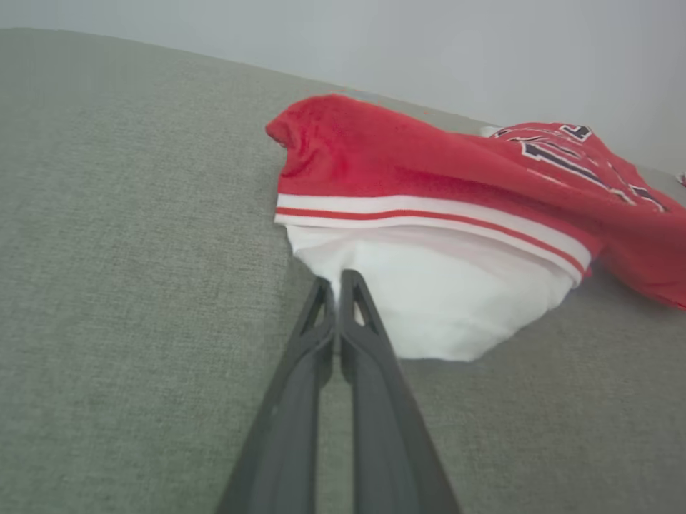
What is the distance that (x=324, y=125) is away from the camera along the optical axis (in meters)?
0.179

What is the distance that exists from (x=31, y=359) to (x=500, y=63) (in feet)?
2.245

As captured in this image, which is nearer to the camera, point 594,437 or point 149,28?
point 594,437

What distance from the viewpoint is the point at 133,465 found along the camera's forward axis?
0.109 meters

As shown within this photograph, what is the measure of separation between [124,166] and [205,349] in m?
0.124

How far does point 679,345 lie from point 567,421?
0.400 feet

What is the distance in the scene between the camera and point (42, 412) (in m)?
0.110

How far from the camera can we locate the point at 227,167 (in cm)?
21.2

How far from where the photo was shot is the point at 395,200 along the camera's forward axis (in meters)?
0.172

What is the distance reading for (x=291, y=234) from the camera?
0.176m

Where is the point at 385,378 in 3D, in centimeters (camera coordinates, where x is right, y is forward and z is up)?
(0.9, 7.0, -2.5)

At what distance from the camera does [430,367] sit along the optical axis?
156mm

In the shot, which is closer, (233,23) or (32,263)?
(32,263)

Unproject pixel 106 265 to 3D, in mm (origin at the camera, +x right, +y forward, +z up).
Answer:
(-104, 149, -4)

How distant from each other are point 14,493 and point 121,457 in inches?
1.23

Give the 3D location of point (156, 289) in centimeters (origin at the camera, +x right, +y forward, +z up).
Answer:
(-8.1, 14.8, -1.4)

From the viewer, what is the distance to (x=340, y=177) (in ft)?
0.592

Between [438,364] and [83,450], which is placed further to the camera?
[438,364]

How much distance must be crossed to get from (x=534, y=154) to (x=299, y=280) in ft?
0.490

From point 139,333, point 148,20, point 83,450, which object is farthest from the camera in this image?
point 148,20

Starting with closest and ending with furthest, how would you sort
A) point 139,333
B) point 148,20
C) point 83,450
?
point 83,450 → point 139,333 → point 148,20

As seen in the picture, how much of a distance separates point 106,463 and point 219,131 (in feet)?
0.670

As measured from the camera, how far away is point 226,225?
18.1cm
